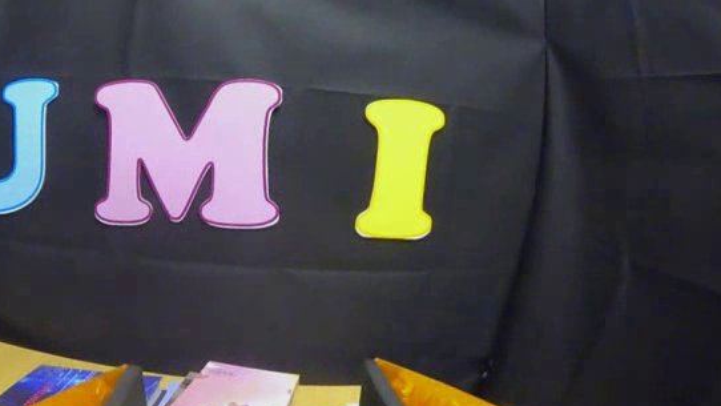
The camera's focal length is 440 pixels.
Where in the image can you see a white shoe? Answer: White shoe not visible.
